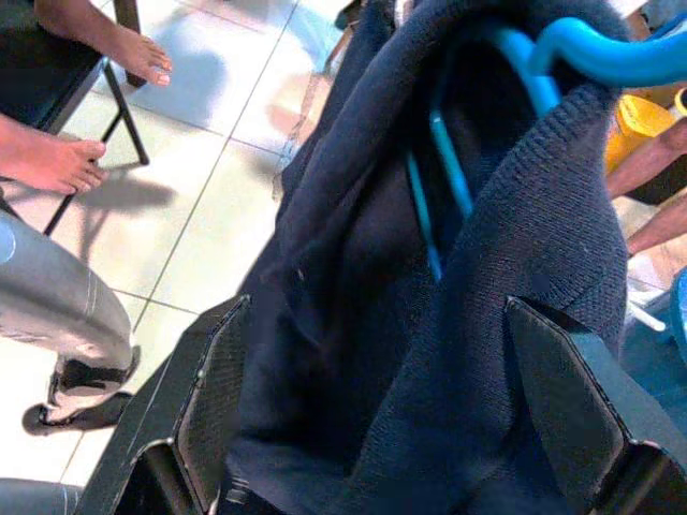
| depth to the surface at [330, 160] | 0.168 metres |
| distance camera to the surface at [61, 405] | 0.615 metres |
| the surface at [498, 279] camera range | 0.102 metres |
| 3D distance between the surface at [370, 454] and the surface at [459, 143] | 0.103 metres |
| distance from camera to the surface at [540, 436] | 0.091 metres |
